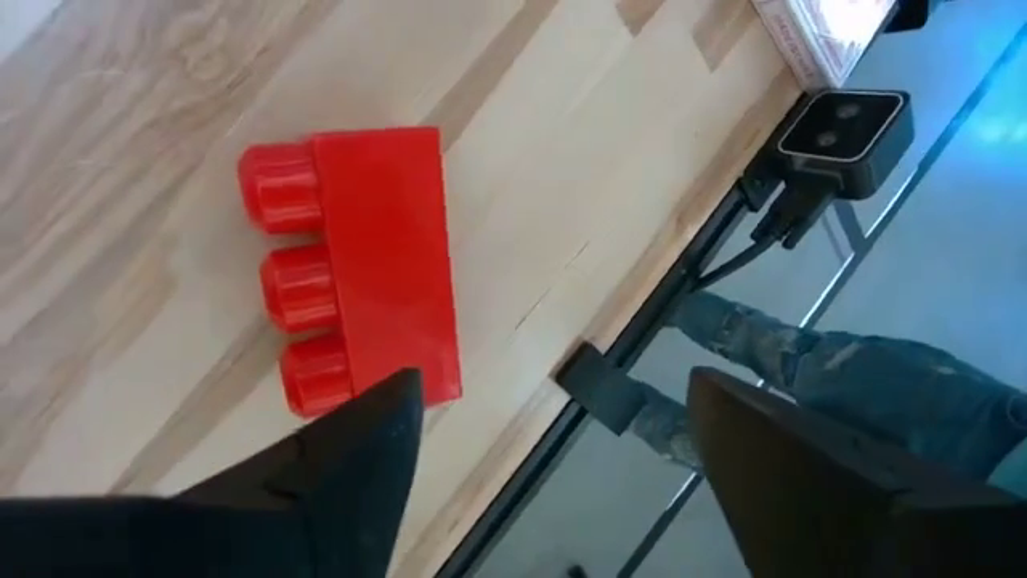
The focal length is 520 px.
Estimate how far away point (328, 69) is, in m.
0.17
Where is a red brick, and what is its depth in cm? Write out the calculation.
Location: (371, 259)
Opposite edges: (262, 280), (449, 262)
Apparent size = sqrt((449 - 262)^2 + (280 - 262)^2) = 188 px
Physical size: about 5.7 cm
Depth = focal length * physical size / apparent size = 520 * 5.7 / 188 = 15.8 cm
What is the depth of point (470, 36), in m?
0.19
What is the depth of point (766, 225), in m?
0.26
